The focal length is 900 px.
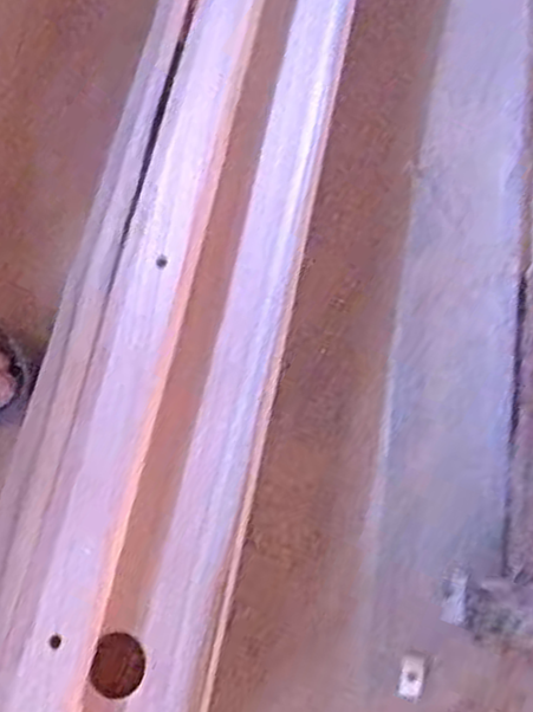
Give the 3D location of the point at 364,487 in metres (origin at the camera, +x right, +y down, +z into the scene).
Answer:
(0.084, 0.113, 0.790)

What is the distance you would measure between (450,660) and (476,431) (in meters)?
0.196

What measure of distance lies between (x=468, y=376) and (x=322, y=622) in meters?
0.258

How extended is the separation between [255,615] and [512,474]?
244 mm

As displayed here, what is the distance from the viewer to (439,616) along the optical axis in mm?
722

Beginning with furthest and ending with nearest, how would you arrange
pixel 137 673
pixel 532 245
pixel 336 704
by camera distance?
pixel 532 245 → pixel 336 704 → pixel 137 673

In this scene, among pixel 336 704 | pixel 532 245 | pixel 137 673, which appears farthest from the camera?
pixel 532 245

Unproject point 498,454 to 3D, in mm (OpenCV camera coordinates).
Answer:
(198, 84, 789)

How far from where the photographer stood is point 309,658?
0.735 metres

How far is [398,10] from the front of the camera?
4.847ft

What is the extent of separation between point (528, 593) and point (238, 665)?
23.5 centimetres

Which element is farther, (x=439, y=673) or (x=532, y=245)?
(x=532, y=245)

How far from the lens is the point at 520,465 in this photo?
2.562 ft

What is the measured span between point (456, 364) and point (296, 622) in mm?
276

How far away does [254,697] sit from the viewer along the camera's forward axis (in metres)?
0.727

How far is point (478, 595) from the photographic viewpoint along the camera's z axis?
71.6 centimetres

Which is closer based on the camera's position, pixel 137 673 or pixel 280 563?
pixel 137 673

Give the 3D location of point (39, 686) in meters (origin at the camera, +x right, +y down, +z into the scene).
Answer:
(-0.155, 0.224, 0.624)

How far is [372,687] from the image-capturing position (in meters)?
0.723

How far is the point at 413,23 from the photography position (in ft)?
4.725

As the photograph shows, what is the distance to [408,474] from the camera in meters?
0.794

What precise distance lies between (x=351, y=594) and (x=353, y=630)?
2.8 centimetres

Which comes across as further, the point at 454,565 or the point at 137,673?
the point at 454,565
